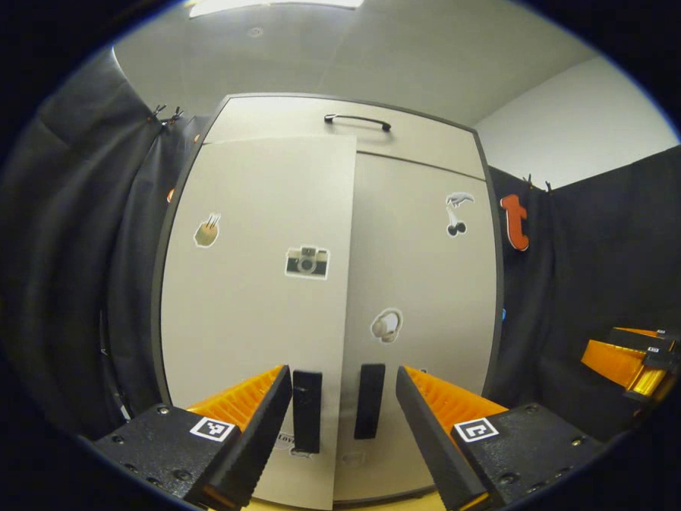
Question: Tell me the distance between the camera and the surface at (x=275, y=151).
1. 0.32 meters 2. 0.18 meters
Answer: 2

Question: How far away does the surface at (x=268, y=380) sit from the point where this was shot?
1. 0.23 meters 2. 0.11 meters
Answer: 2

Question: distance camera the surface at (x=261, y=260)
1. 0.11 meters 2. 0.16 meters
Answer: 2

